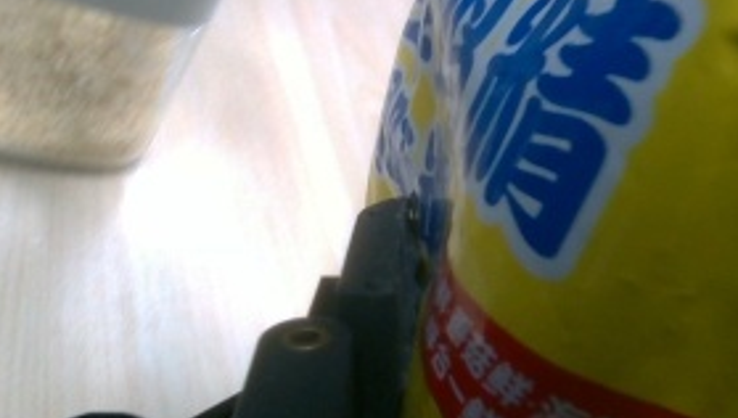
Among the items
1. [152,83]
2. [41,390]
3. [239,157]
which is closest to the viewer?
[41,390]

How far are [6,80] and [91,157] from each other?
0.031 metres

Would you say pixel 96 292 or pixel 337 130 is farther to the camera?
pixel 337 130

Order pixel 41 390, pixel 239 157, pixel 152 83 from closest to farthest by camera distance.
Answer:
1. pixel 41 390
2. pixel 152 83
3. pixel 239 157

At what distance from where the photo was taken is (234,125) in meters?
0.250

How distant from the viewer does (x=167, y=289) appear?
0.617 ft

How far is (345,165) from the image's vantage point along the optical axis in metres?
0.274

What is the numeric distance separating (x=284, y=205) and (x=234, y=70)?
78 millimetres

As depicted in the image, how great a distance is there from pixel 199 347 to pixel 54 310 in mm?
41

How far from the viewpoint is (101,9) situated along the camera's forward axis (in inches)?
5.65

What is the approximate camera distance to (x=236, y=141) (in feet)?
0.804

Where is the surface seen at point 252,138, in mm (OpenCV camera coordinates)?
(-49, -30, 251)

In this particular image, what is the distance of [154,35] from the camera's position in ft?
0.539

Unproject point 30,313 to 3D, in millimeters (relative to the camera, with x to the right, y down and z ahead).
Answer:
(-91, 28, 163)

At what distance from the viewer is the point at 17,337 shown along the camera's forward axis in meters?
0.158

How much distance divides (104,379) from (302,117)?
0.498 feet

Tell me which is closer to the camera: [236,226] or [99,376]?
[99,376]

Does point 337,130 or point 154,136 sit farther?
point 337,130

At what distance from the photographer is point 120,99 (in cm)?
18.8

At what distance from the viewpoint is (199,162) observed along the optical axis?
0.227m

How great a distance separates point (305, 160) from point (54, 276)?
11.6 centimetres

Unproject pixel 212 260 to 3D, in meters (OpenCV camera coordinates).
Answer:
(-0.053, 0.018, 0.203)

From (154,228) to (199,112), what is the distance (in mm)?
65
